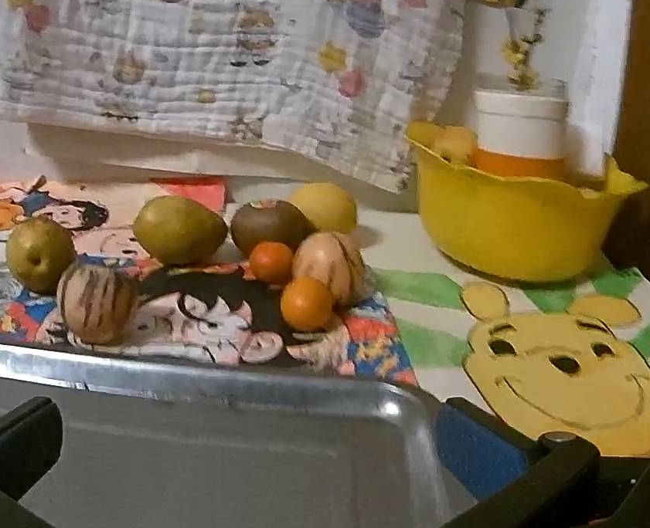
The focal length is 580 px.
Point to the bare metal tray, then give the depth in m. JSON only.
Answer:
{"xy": [181, 388], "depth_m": 0.292}

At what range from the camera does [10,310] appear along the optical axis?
351 millimetres

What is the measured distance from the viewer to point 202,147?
21.94 inches

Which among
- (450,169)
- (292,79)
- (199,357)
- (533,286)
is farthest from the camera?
(292,79)

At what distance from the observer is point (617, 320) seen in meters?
0.416

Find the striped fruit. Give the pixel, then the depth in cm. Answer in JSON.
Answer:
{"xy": [97, 303], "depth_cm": 31.5}

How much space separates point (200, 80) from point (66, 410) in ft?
1.169

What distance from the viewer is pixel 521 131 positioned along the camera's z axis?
434 mm

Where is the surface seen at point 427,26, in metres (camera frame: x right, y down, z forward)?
(0.100, -0.219, 0.502)

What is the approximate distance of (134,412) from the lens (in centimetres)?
27.5

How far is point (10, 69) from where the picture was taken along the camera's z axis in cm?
45.0

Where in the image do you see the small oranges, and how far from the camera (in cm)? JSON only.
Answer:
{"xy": [308, 305], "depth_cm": 36.7}

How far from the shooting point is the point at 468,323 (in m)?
0.407

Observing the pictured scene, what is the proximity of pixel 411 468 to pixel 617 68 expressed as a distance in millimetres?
469

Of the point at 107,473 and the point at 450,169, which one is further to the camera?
the point at 450,169

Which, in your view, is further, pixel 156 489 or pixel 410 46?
pixel 410 46

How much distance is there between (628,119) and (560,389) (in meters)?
0.310

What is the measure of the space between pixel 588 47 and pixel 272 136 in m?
0.361

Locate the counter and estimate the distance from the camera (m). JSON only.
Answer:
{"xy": [590, 350], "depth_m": 0.382}

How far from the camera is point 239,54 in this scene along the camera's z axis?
1.691 ft

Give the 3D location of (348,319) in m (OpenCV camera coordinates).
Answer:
(0.016, 0.038, 0.389)
